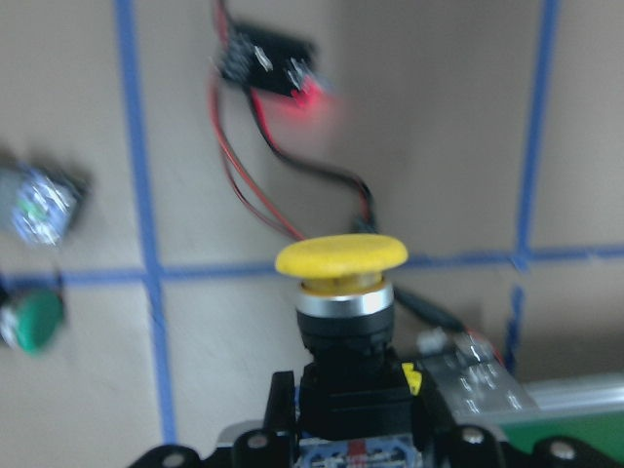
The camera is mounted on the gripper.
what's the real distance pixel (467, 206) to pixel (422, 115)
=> About 6.5 centimeters.
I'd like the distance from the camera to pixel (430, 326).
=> About 31.0 centimeters.
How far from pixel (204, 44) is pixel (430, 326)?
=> About 22.7 centimeters.
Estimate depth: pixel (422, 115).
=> About 27.3 centimeters.
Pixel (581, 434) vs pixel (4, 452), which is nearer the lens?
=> Pixel (581, 434).
